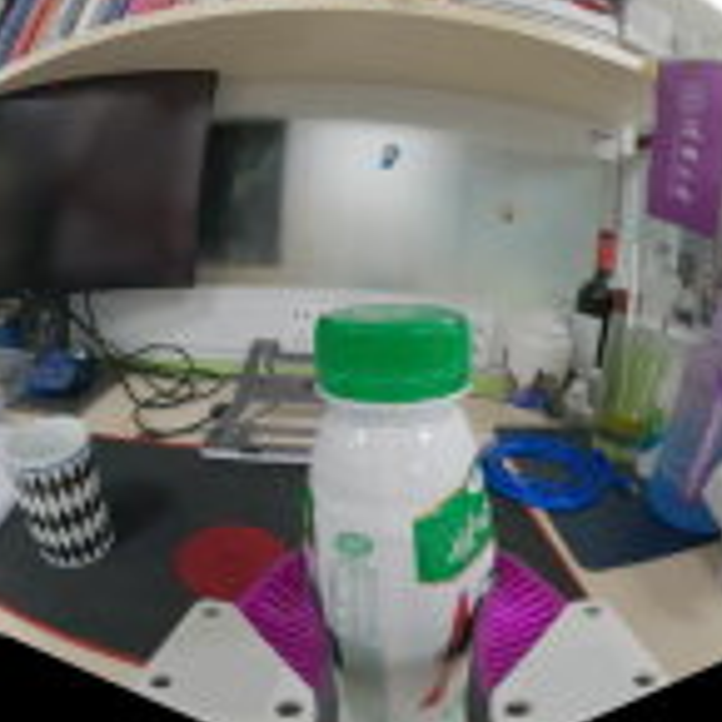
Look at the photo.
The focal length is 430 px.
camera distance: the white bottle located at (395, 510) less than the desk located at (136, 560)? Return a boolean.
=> true
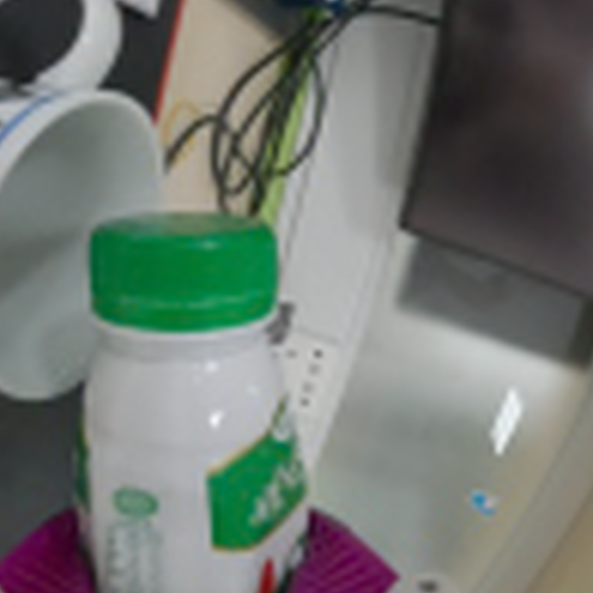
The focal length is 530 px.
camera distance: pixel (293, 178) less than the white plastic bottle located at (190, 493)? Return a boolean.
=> false
